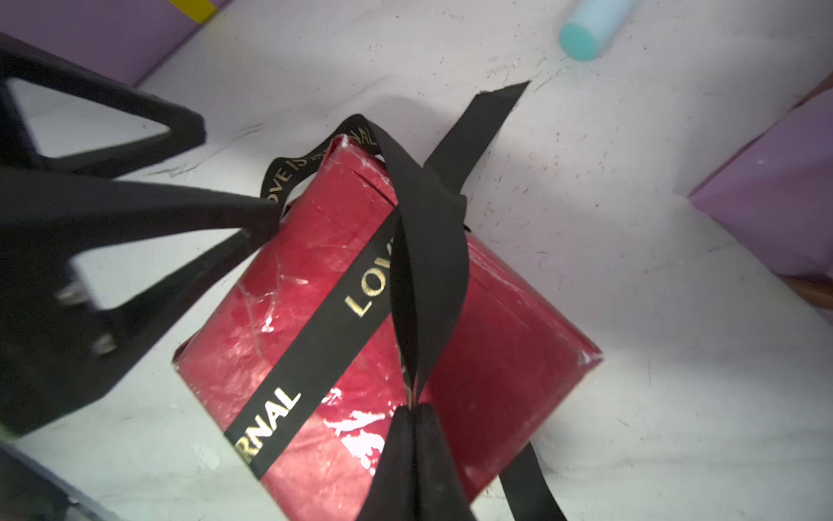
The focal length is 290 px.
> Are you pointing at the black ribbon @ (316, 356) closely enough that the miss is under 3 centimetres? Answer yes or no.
no
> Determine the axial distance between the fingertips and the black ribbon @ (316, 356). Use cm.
Close to 3.0 centimetres.
